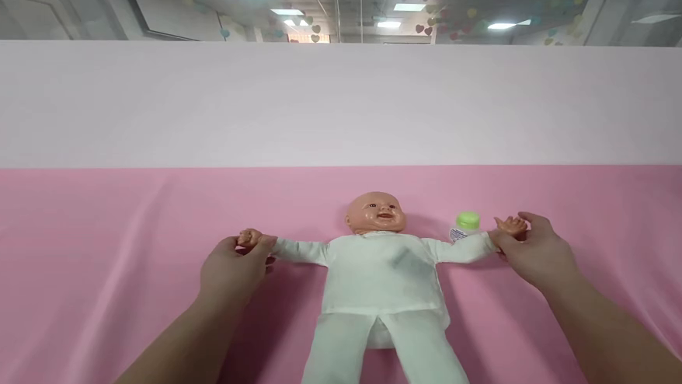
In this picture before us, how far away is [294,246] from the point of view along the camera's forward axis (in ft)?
1.501

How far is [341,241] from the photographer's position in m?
0.459

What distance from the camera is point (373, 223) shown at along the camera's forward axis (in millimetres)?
435

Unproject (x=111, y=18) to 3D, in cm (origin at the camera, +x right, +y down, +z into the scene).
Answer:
(-153.8, -157.5, 181.3)

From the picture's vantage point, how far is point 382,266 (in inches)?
14.72

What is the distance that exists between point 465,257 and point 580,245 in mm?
257

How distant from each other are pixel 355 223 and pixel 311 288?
153mm

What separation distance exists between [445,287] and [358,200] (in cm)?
24.5

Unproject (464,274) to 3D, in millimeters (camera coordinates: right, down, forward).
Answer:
(212, 187, 413)

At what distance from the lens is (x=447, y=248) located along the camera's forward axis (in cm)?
40.7

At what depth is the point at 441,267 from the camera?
0.439 metres

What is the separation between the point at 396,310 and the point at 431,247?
154 mm

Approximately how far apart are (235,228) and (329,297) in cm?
34.2

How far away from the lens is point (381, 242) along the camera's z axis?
1.379 ft

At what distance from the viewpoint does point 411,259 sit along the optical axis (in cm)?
38.3

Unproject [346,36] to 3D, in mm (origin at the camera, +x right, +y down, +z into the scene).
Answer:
(162, -6041, 6850)

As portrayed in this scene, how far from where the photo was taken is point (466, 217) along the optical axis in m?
0.432

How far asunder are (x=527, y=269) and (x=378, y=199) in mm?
261
